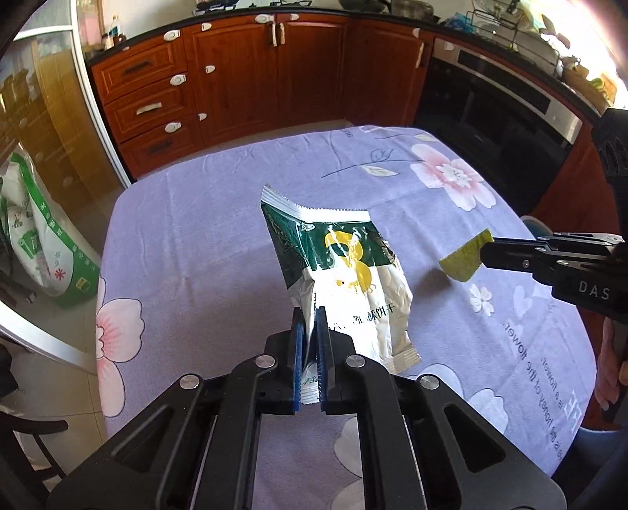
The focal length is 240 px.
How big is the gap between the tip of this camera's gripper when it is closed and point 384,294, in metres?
0.050

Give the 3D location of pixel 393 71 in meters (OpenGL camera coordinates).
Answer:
(0.384, 0.807, -0.785)

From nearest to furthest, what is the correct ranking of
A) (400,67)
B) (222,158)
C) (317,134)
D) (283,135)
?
1. (222,158)
2. (317,134)
3. (400,67)
4. (283,135)

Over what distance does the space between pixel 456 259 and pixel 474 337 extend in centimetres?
8.2

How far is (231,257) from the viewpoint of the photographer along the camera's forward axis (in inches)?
8.74

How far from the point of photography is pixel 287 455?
0.415ft

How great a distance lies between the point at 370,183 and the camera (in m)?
0.291

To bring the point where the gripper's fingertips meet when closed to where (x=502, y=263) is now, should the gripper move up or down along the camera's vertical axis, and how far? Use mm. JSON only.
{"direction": "up", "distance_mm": 29}

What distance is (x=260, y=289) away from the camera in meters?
0.204

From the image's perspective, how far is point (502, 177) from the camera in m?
0.582

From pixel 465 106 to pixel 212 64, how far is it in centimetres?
102.2

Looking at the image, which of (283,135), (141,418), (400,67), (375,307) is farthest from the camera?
(283,135)

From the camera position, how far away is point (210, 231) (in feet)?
0.787

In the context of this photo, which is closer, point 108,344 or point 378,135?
point 108,344

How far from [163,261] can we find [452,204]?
14.10 inches

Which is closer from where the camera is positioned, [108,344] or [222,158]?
[108,344]

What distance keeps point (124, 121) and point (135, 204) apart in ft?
2.953

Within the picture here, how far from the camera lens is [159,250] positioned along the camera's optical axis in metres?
0.225

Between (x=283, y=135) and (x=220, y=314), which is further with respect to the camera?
(x=283, y=135)

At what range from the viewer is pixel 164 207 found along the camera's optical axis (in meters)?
0.262

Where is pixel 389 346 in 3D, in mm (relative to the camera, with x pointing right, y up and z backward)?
(51, -56, -135)

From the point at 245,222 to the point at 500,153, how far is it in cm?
82.0

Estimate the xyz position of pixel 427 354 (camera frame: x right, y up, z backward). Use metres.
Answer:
(0.101, -0.083, -0.172)

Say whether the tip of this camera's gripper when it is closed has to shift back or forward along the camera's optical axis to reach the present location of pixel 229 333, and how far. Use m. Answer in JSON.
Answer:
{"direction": "forward", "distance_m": 0.050}

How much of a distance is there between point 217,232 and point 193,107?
0.996m

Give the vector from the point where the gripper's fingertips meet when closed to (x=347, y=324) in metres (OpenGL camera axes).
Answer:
(0.023, -0.003, 0.005)

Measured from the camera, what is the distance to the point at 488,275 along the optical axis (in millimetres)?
216
